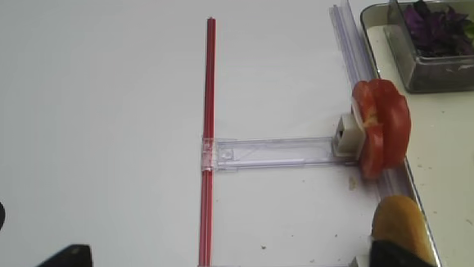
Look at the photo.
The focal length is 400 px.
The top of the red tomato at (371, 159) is 6 centimetres above the work surface.
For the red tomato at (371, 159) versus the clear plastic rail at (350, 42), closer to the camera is the red tomato.
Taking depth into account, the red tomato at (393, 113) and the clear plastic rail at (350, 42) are 19 centimetres apart.
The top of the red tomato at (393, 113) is 8 centimetres above the work surface.
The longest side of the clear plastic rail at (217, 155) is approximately 13 centimetres.
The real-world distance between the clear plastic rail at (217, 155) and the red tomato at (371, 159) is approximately 15 centimetres.
